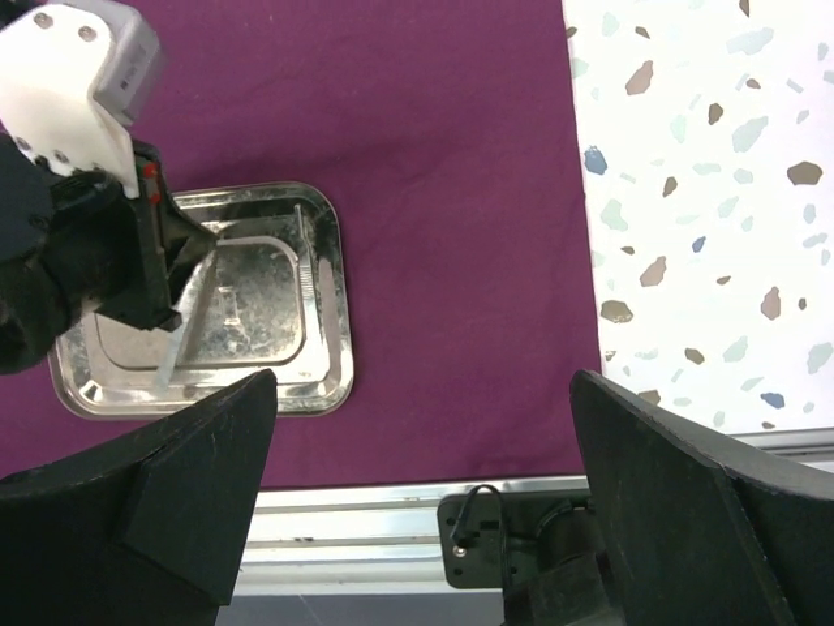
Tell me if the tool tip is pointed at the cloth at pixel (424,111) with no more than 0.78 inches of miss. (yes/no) No
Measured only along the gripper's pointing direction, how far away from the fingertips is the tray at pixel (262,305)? 16.4 centimetres
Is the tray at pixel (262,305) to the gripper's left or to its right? Left
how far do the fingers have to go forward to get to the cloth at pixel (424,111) 23.5 centimetres
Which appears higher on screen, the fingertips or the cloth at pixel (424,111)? The cloth at pixel (424,111)
